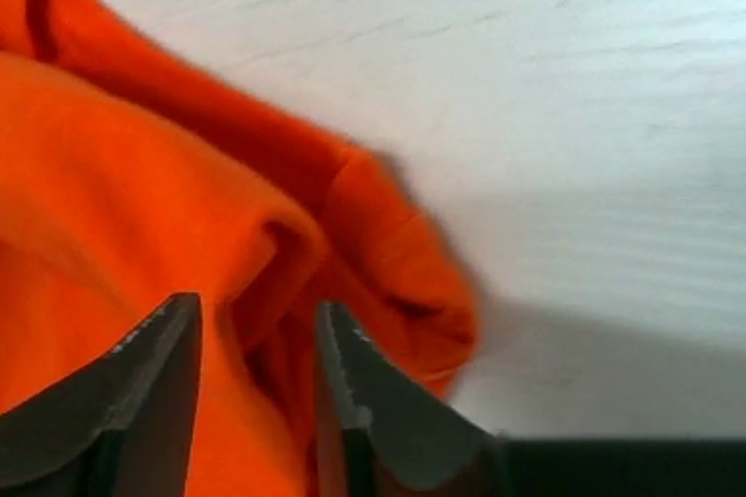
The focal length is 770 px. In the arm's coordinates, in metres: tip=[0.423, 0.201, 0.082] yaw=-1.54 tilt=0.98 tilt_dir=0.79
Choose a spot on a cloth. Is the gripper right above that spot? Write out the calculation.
Cloth: at (98, 178)
Going straight down, the gripper lands at: (414, 272)
Gap right in the image ≈ -0.071 m
Gap up in the image ≈ 0.019 m
Image right, in the arm's axes = (cos(yaw), sin(yaw)) = (cos(-1.54), sin(-1.54)) = (0.031, -1.000)
Image up, in the arm's axes = (-sin(yaw), cos(yaw)) = (1.000, 0.031)
Move = gap right * image right + gap up * image up = -0.071 * (0.031, -1.000) + 0.019 * (1.000, 0.031) = (0.017, 0.072) m
Target = tip + move = (0.423, 0.201) + (0.017, 0.072) = (0.440, 0.273) m
Distance to move = sqrt(0.017^2 + 0.072^2) = 0.074 m
Lined up (within 0.02 m)? 0.074 >= 0.02, so no
